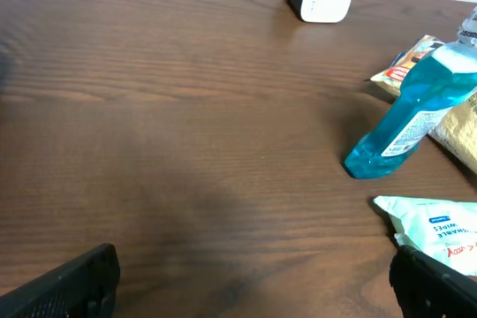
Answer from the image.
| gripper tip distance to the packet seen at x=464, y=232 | 8.5 in |
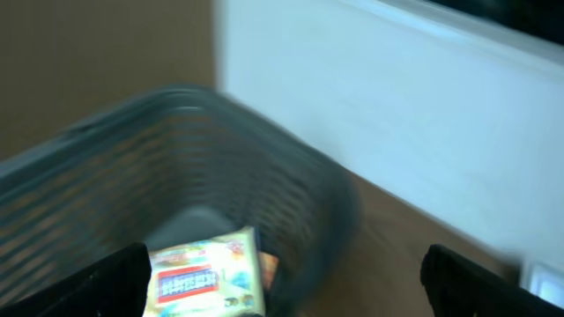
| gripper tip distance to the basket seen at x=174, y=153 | 14.7 in |
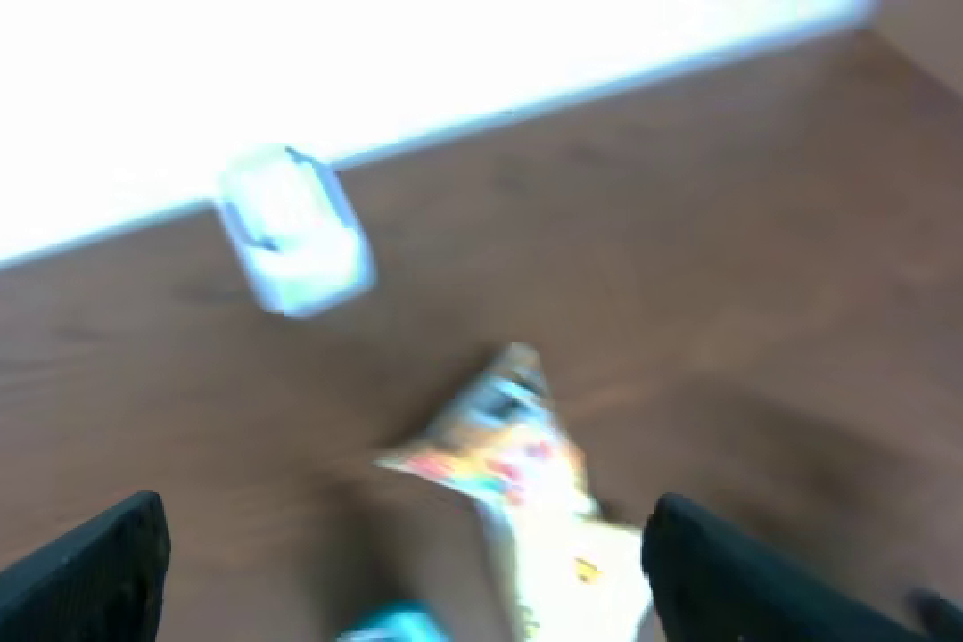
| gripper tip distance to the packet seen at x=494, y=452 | 11.8 in |
